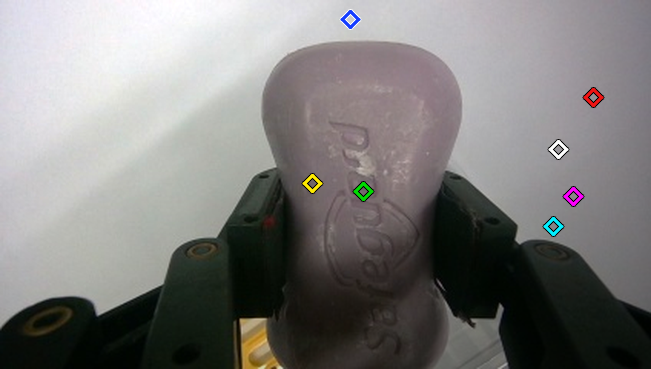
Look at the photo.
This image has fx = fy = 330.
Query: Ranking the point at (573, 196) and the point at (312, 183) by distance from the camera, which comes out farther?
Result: The point at (573, 196).
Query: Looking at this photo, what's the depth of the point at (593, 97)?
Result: 190 mm.
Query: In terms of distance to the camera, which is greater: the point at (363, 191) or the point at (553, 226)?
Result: The point at (553, 226).
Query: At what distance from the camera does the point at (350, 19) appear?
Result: 194 mm.
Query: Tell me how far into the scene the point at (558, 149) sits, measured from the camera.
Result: 193 mm.
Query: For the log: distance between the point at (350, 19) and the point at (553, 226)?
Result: 171 mm.
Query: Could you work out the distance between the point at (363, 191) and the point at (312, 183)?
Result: 12 mm.
